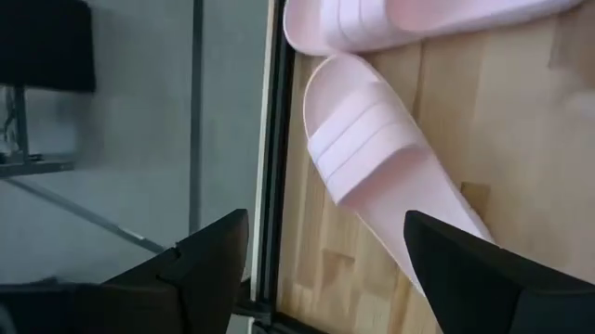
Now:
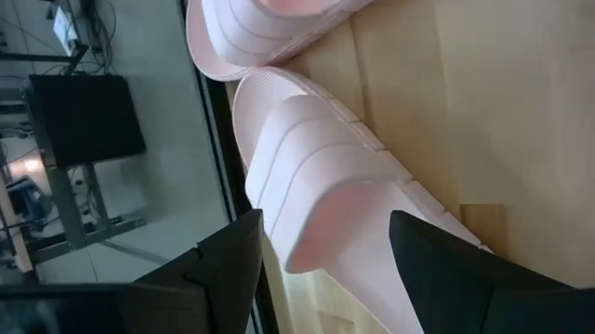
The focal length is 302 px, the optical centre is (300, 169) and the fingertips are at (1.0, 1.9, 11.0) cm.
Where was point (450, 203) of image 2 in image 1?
[456, 180]
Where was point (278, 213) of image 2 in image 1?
[341, 164]
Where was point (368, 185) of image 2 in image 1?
[415, 153]
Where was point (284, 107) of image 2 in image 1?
[370, 87]
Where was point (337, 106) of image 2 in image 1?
[398, 98]
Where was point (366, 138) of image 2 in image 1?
[416, 125]
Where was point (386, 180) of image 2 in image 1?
[428, 152]
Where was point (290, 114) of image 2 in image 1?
[373, 94]
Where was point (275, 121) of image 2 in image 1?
[361, 96]
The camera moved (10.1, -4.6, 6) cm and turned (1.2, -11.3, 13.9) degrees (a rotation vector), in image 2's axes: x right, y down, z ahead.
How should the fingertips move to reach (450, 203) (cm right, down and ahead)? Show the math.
Same point in image 1: (456, 180)
Lens distortion: small
Without the rotation = (456, 180) rotated by (-1.2, 11.3, -13.9) degrees = (539, 137)
Shift in x = 539 − 450 = 89 px
Pixels from centre = 539 − 300 = 239 px
Depth = (focal length × move right − pixels from centre × move ahead) ÷ shift = (302 × 10.1 − 239 × 6) ÷ 89 = (3050.2 − 1434) ÷ 89 = 1616.2 ÷ 89 = 18.2 cm
Right of the camera = (x − centre x) × depth ÷ focal length = (450 − 300) × 18.2 ÷ 302 = 9.0 cm
Down from the camera = (y − centre y) × depth ÷ focal length = (203 − 169) × 18.2 ÷ 302 = 2.0 cm
Offset = (right, down, depth) − fingertips = (9.0, 2.0, 18.2) − (1.0, 1.9, 11.0) = (8.0, 0.1, 7.2) cm
Between the fingers? no
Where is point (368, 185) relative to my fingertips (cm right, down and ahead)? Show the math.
Same point in image 1: (415, 153)
Lens distortion: small
Without the rotation = (415, 153) rotated by (-1.2, 11.3, -13.9) degrees = (481, 120)
Shift in x = 481 − 368 = 113 px
Pixels from centre = 481 − 300 = 181 px
Depth = (focal length × move right − pixels from centre × move ahead) ÷ shift = (302 × 10.1 − 181 × 6) ÷ 113 = (3050.2 − 1086) ÷ 113 = 1964.2 ÷ 113 = 17.4 cm
Right of the camera = (x − centre x) × depth ÷ focal length = (368 − 300) × 17.4 ÷ 302 = 3.9 cm
Down from the camera = (y − centre y) × depth ÷ focal length = (185 − 169) × 17.4 ÷ 302 = 0.9 cm
Offset = (right, down, depth) − fingertips = (3.9, 0.9, 17.4) − (1.0, 1.9, 11.0) = (2.9, -1.0, 6.4) cm
Between the fingers? no
